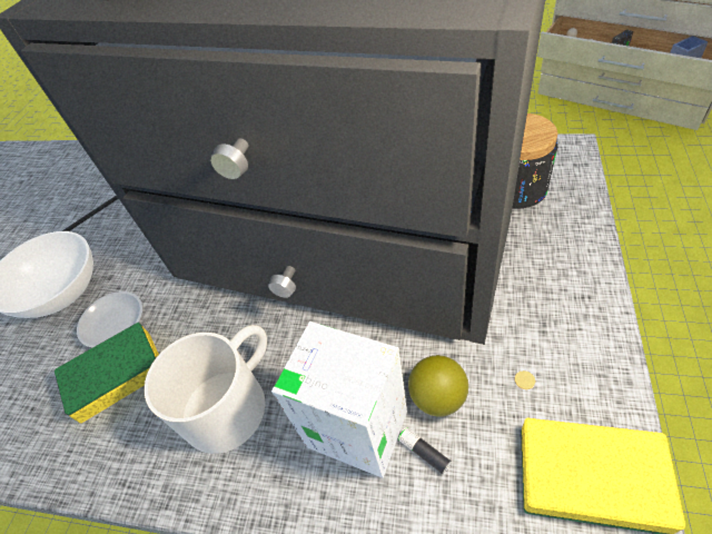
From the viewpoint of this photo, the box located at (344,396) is 35.6 centimetres away.
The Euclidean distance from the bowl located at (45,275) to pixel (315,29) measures 56.0 centimetres.
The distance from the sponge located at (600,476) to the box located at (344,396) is 22.3 centimetres.
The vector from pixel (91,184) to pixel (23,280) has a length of 21.1 centimetres.
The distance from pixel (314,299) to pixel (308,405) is 18.7 centimetres.
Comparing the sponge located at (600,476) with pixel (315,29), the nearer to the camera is pixel (315,29).
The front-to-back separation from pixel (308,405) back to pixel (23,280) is 28.4 centimetres.
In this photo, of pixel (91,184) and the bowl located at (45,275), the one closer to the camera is the bowl located at (45,275).
